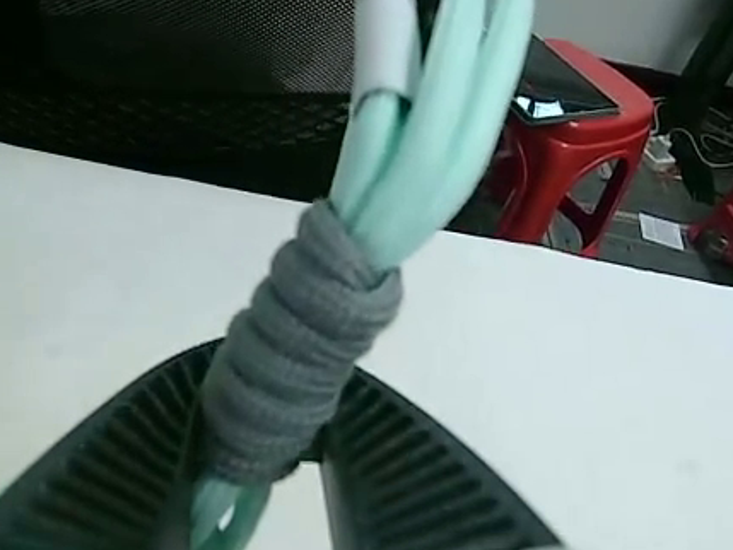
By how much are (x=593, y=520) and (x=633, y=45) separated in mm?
2109

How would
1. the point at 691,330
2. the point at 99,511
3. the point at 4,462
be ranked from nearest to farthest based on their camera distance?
1. the point at 99,511
2. the point at 4,462
3. the point at 691,330

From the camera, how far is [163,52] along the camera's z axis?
59.3 centimetres

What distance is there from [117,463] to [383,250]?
0.146 feet

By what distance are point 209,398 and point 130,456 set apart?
0.02 metres

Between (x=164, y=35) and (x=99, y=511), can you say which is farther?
(x=164, y=35)

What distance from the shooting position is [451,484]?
0.10m

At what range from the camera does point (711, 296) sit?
0.49 m

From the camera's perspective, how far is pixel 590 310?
46.0 cm

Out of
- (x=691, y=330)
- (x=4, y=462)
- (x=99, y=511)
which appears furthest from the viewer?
(x=691, y=330)

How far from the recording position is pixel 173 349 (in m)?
0.37

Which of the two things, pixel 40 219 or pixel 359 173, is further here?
pixel 40 219

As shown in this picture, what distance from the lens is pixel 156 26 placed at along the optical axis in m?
0.57

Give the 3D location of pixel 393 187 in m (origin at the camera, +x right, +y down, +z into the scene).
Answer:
(0.004, -0.012, 0.104)

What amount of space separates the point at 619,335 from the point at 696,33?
2013mm

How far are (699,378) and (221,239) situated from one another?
277 mm

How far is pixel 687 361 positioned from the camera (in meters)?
0.45

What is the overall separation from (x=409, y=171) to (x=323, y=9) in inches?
19.98

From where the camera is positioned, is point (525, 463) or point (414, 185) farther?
point (525, 463)

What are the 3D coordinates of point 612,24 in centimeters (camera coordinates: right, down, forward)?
(69.1, -70.5, 218.8)

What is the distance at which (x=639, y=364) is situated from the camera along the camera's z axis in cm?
44.1

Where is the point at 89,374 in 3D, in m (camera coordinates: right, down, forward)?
(-0.126, 0.046, 0.347)

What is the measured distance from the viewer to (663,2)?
2.13 meters
